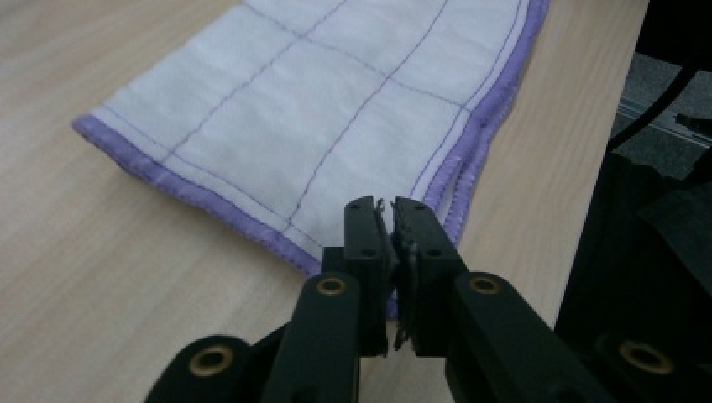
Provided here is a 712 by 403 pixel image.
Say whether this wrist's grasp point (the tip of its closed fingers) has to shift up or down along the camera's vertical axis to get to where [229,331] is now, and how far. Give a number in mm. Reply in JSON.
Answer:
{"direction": "down", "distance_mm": 31}

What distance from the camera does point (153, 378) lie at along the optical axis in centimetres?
9.9

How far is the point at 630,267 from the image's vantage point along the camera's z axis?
22.7 cm

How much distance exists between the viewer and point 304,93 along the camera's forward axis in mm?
159

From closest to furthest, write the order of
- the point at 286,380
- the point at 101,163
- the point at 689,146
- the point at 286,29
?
the point at 286,380, the point at 101,163, the point at 286,29, the point at 689,146

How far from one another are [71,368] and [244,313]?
4.7 centimetres

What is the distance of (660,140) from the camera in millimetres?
911

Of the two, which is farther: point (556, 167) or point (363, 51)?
point (363, 51)

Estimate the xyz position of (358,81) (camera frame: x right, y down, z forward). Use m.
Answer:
(0.001, -0.055, 0.166)

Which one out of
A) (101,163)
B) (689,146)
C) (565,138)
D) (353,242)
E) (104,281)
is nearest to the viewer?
(353,242)

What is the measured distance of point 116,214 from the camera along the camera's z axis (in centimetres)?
12.3

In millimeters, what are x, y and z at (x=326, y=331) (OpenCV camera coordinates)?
(-5, 20, 57)

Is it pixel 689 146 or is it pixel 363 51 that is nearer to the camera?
pixel 363 51

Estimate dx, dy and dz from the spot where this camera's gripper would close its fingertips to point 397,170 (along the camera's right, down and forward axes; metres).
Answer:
(0.006, -0.019, 0.027)

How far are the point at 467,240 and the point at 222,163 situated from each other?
9.3 centimetres

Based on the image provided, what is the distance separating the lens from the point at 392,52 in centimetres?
17.7

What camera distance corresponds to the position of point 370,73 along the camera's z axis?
169mm

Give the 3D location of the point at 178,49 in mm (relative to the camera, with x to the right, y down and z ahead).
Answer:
(-80, -69, 163)

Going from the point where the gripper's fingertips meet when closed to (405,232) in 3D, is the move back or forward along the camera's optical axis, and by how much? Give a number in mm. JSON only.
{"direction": "back", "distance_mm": 25}

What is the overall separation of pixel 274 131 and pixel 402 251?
0.084 m

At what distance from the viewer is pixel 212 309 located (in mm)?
110

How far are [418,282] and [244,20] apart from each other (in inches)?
6.37

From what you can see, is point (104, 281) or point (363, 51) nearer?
point (104, 281)

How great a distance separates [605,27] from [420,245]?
21.0 cm

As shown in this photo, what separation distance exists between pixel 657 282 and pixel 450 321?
0.222 metres

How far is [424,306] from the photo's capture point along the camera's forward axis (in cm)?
7.6

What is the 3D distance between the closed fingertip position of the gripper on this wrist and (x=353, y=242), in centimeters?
3.3
